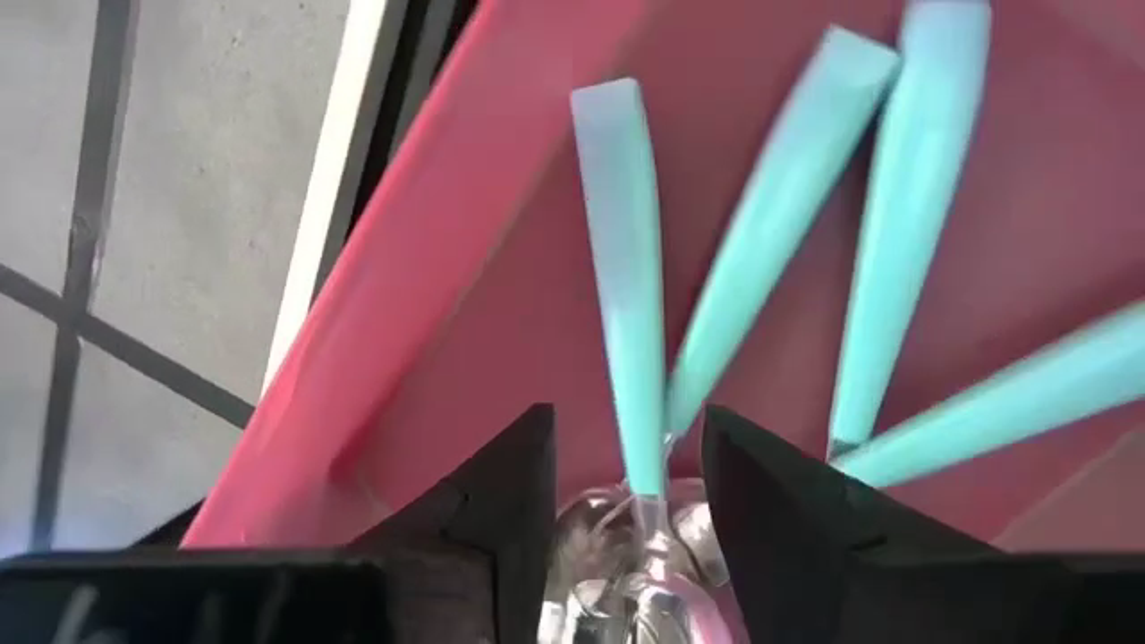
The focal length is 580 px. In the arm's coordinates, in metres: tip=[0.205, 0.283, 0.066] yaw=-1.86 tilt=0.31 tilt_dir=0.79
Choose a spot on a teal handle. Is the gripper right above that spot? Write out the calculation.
Teal handle: pixel (619, 269)
Spot straight below the gripper: (668, 359)
Gap right in the picture ≈ -0.013 m
Gap up in the picture ≈ 0.024 m
Picture right, in the arm's axes = (cos(yaw), sin(yaw)) = (cos(-1.86), sin(-1.86)) = (-0.285, -0.958)
Picture up, in the arm's axes = (-sin(yaw), cos(yaw)) = (0.958, -0.285)
Move = gap right × picture right + gap up × picture up = -0.013 × (-0.285, -0.958) + 0.024 × (0.958, -0.285) = (0.027, 0.006) m
Target = tip + move = (0.205, 0.283) + (0.027, 0.006) = (0.232, 0.289) m
Distance to move = √(0.027² + 0.006²) = 0.028 m
Lined up (within 0.02 m)? 0.028 ≥ 0.02, so no
